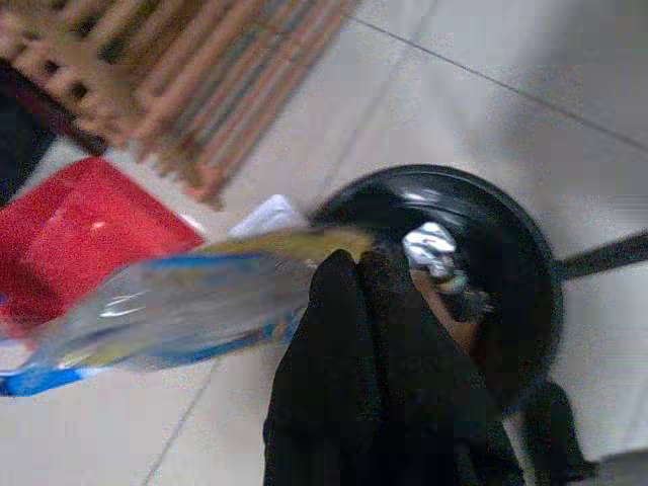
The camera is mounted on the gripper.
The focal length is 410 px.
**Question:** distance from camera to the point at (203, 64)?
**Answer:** around 40.7 cm

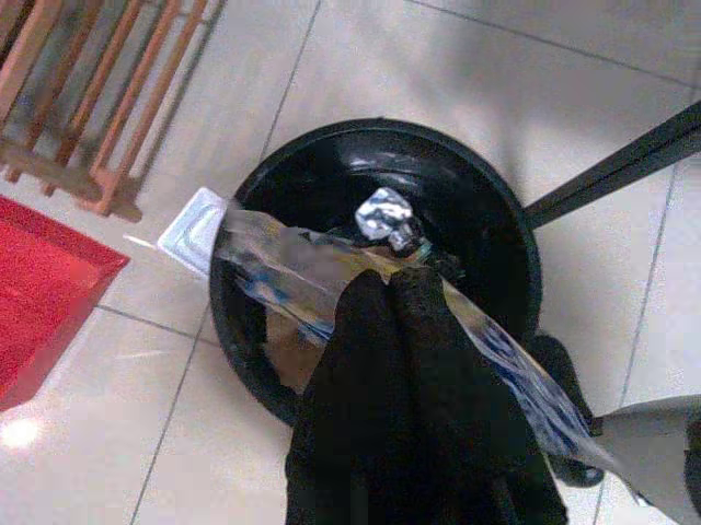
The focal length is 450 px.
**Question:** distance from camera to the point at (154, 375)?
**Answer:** around 56.0 cm

